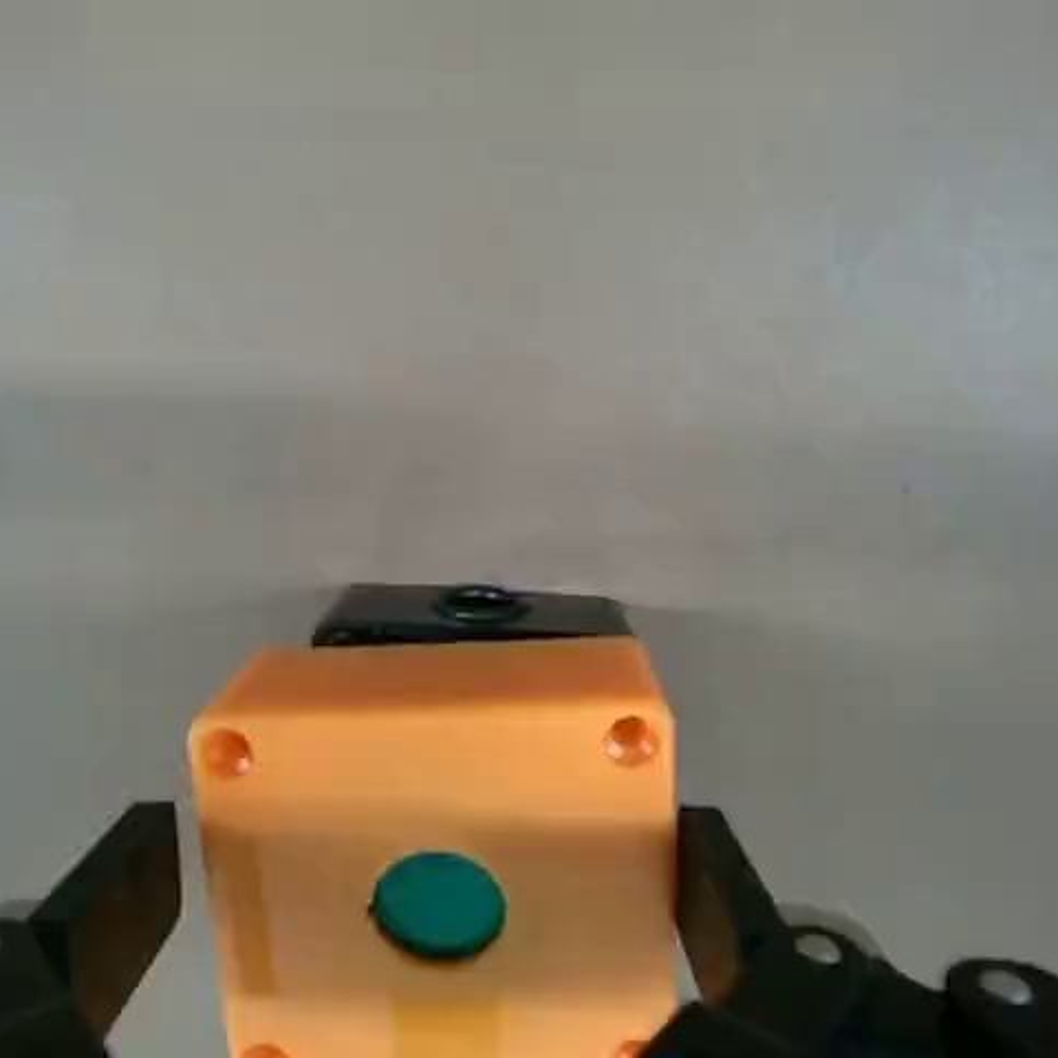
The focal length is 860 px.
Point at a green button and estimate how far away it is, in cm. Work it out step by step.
Position in the image: (437, 904)
Endpoints: (369, 907), (508, 907)
Apparent span = 508 - 369 = 139 px
Physical span: about 2.2 cm
Distance = focal length * physical span / apparent span = 860 * 2.2 / 139 = 13.6 cm
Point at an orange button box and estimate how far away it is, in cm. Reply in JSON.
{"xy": [437, 847], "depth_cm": 13.2}
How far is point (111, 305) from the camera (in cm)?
20.0
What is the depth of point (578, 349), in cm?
19.8
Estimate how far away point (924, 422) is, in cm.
19.8
